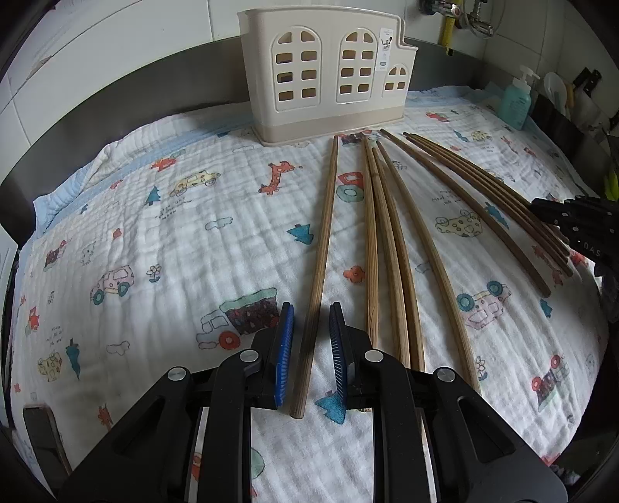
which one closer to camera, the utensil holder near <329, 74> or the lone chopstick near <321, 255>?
The lone chopstick.
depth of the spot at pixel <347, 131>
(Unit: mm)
237 millimetres.
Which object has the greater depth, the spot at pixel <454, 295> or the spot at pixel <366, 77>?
The spot at pixel <366, 77>.
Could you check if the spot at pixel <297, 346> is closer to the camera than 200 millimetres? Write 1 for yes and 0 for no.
1
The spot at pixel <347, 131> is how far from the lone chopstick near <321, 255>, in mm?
165 millimetres.
